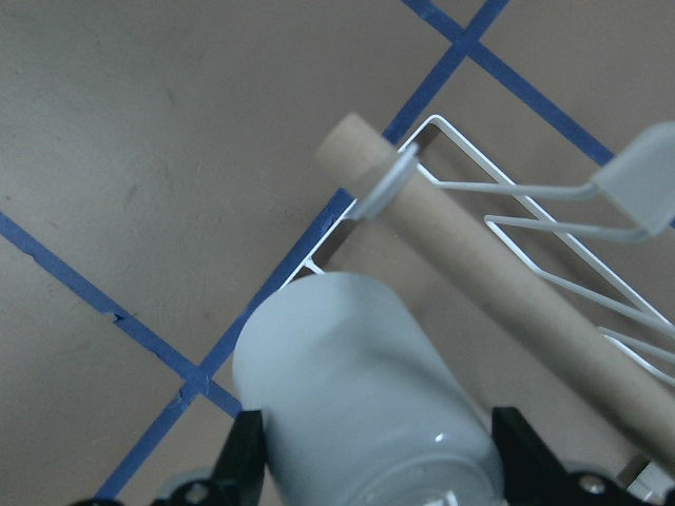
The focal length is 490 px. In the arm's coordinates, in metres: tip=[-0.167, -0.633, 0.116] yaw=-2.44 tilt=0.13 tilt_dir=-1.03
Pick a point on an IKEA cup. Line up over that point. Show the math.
IKEA cup: pixel (359, 390)
Going straight down, the gripper lands at: (375, 429)
Offset right in the picture ≈ -0.007 m
Offset up in the picture ≈ 0.019 m
Picture right, in the arm's axes = (cos(yaw), sin(yaw)) = (cos(-2.44), sin(-2.44)) = (-0.764, -0.645)
Picture up, in the arm's axes = (-sin(yaw), cos(yaw)) = (0.645, -0.764)
Move = offset right × picture right + offset up × picture up = -0.007 × (-0.764, -0.645) + 0.019 × (0.645, -0.764) = (0.018, -0.010) m
Goal = tip + move = (-0.167, -0.633) + (0.018, -0.010) = (-0.149, -0.643) m
Distance to move = √(0.018² + (-0.010)²) = 0.021 m
Lined up to begin with (within 0.02 m)? 0.021 ≥ 0.02, so no
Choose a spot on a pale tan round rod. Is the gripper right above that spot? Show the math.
Pale tan round rod: pixel (497, 273)
Going straight down, the gripper lands at: (375, 429)
Offset right in the picture ≈ 0.020 m
Offset up in the picture ≈ 0.052 m
Picture right, in the arm's axes = (cos(yaw), sin(yaw)) = (cos(-2.44), sin(-2.44)) = (-0.764, -0.645)
Picture up, in the arm's axes = (-sin(yaw), cos(yaw)) = (0.645, -0.764)
Move = offset right × picture right + offset up × picture up = 0.020 × (-0.764, -0.645) + 0.052 × (0.645, -0.764) = (0.018, -0.053) m
Goal = tip + move = (-0.167, -0.633) + (0.018, -0.053) = (-0.149, -0.686) m
Distance to move = √(0.018² + (-0.053)²) = 0.056 m
Lined up (within 0.02 m)? 0.056 ≥ 0.02, so no
